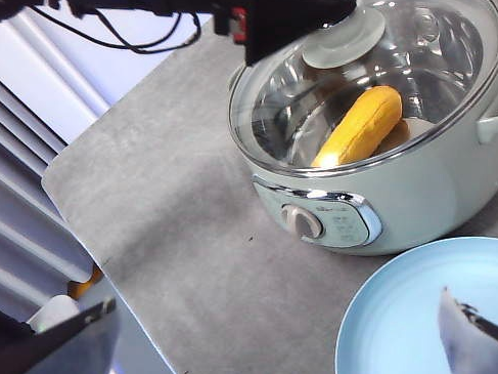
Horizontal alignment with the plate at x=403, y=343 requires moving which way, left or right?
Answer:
Going by the photo, right.
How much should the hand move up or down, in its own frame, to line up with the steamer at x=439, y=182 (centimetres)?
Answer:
The TCP, moving up or down in the gripper frame to center on the steamer at x=439, y=182, needs to go 3 centimetres down.
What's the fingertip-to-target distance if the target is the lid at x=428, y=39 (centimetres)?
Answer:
The fingertips are 40 centimetres from the lid at x=428, y=39.
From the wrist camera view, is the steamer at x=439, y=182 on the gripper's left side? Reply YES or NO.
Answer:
NO.
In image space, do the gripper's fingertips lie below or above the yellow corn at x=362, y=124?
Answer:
In the photo, the gripper's fingertips are below the yellow corn at x=362, y=124.
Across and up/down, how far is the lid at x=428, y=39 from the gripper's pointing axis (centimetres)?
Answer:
The sideways and vertical offset from the gripper's axis to the lid at x=428, y=39 is 14 centimetres right and 7 centimetres up.
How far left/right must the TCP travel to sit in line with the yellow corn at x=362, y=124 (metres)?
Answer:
Just about 0.08 metres right.
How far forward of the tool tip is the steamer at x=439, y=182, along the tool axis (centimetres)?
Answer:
Close to 22 centimetres.
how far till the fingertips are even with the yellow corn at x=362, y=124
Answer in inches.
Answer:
About 13 inches.
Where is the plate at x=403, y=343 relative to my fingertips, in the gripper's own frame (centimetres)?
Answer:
In the end effector's own frame, reaching the plate at x=403, y=343 takes a move of 10 centimetres right, 16 centimetres down and 20 centimetres forward.
